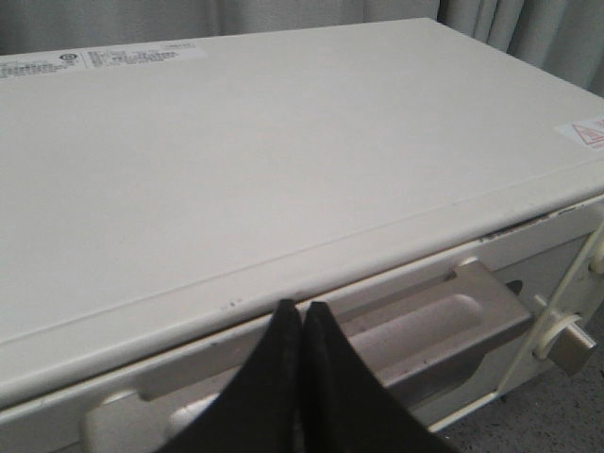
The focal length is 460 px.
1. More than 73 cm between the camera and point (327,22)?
No.
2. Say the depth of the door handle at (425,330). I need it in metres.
Approximately 0.140 m.
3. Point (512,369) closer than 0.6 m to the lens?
Yes.
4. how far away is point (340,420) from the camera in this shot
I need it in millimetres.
Maybe 67 mm.
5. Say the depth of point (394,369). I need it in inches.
Roughly 5.1 in from the viewpoint.
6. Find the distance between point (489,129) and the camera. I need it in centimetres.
About 20.7 cm from the camera.
